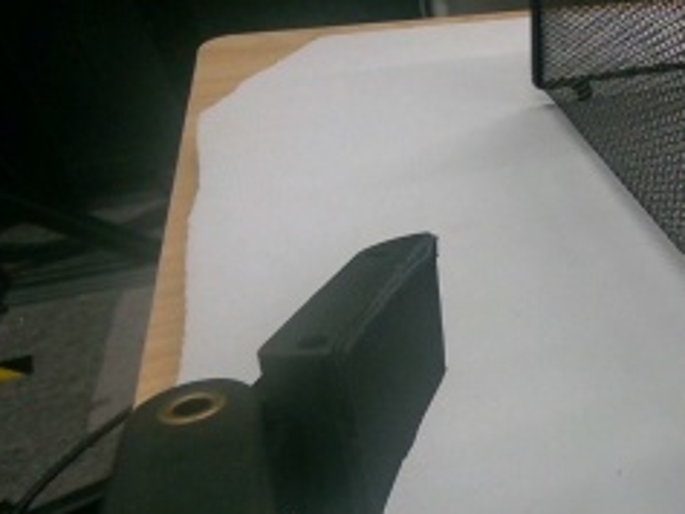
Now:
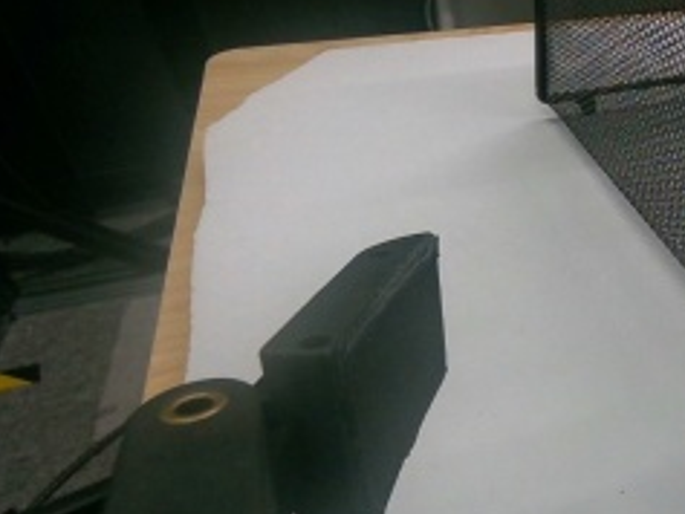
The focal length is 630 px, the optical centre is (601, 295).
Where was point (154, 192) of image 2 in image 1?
[146, 183]
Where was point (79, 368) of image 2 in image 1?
[73, 359]
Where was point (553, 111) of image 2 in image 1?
[549, 97]
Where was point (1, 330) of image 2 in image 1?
out of view
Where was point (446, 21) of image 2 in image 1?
[440, 9]
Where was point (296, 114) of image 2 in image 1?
[290, 100]
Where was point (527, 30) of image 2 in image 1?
[522, 17]
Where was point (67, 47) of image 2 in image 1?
[56, 36]
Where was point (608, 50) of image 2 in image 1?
[604, 37]
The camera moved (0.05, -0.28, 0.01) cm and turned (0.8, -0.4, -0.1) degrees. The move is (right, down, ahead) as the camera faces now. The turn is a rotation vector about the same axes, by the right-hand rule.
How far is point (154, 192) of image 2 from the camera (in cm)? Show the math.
Same point in image 1: (146, 183)
Lens distortion: small
With the camera's turn undone = (146, 183) rotated by (-0.8, 0.4, 0.1) degrees = (154, 192)
Parallax in x = 154 - 154 = 0 px, too small to triangulate
Estimated depth ~ 137.9 cm
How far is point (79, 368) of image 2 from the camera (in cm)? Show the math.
Same point in image 1: (73, 359)
Lens distortion: too large to triangulate
Estimated depth ~ 107.0 cm
